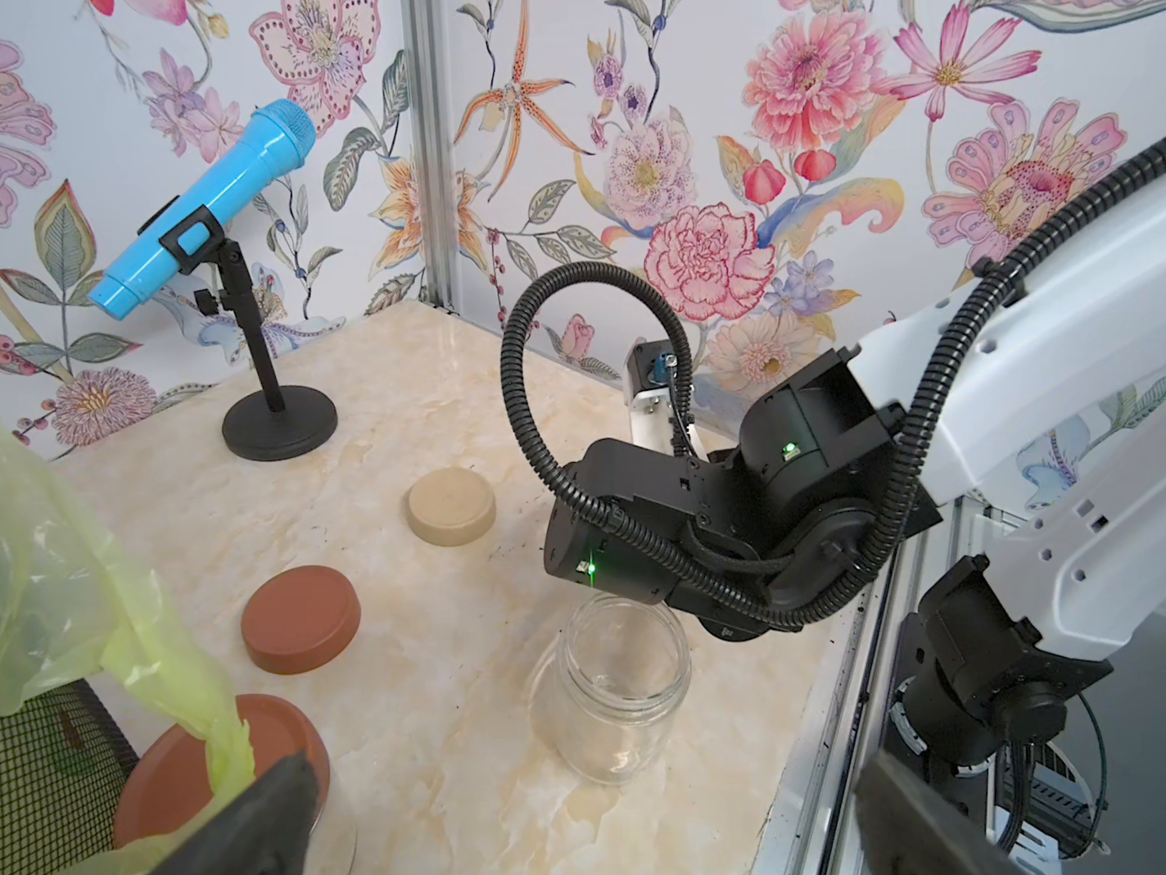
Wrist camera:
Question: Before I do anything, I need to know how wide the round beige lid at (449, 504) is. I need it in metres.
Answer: approximately 0.082 m

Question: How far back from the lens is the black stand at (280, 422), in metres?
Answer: approximately 0.587 m

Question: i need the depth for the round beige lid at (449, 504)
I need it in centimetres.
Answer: approximately 52.5 cm

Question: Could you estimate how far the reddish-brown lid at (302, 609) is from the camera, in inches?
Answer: approximately 16.8 in

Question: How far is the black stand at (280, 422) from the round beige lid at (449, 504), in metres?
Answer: approximately 0.220 m

